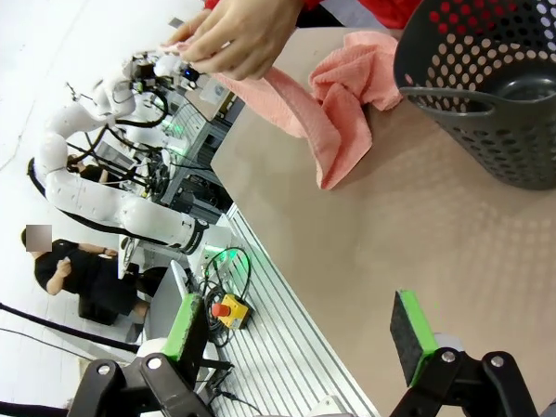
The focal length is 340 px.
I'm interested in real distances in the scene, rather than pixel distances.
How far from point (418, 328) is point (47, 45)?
3926mm

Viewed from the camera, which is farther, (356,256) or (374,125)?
(374,125)

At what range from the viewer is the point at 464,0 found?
0.329m

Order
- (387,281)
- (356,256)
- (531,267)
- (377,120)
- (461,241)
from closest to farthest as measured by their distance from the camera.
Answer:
(531,267)
(461,241)
(387,281)
(356,256)
(377,120)

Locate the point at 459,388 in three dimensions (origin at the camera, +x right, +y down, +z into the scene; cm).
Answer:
(6.1, 6.1, 9.0)

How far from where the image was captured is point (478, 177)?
0.419 meters

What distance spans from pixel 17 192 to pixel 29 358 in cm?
182.3

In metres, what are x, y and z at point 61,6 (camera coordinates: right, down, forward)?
(-2.239, -2.063, 2.476)

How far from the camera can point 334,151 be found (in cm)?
62.1

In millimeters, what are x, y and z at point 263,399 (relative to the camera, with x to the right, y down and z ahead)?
(-41, 490, 764)

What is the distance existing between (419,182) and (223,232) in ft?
2.576

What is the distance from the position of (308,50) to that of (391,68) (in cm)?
42.6

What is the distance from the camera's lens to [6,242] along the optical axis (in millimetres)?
2284

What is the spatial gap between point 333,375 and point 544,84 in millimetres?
667

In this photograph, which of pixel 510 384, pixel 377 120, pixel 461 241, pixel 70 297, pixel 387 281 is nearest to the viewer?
pixel 510 384

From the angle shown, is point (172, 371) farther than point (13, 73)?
No

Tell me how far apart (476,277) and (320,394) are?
0.444 metres

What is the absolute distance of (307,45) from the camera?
0.992m

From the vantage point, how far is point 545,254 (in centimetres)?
30.9

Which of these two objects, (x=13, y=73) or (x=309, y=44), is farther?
(x=13, y=73)

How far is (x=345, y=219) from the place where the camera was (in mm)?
598

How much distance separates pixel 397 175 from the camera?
540 mm

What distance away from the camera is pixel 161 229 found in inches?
41.41
